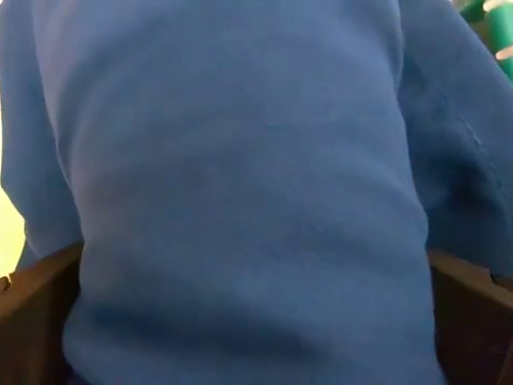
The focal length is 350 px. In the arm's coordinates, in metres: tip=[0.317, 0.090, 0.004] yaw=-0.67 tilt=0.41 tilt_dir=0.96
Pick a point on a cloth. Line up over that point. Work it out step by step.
Cloth: pixel (247, 320)
Spot straight below the gripper: (247, 249)
Gap right in the image ≈ -0.003 m
Gap up in the image ≈ -0.005 m
Image right, in the arm's axes = (cos(yaw), sin(yaw)) = (cos(-0.67), sin(-0.67)) = (0.784, -0.621)
Image up, in the arm's axes = (-sin(yaw), cos(yaw)) = (0.621, 0.784)
Move = gap right × image right + gap up × image up = -0.003 × (0.784, -0.621) + (-0.005) × (0.621, 0.784) = (-0.005, -0.002) m
Target = tip + move = (0.317, 0.090) + (-0.005, -0.002) = (0.312, 0.088) m
Length of the move = √((-0.005)² + (-0.002)²) = 0.005 m
Lined up already (within 0.02 m)? 0.005 < 0.02, so yes
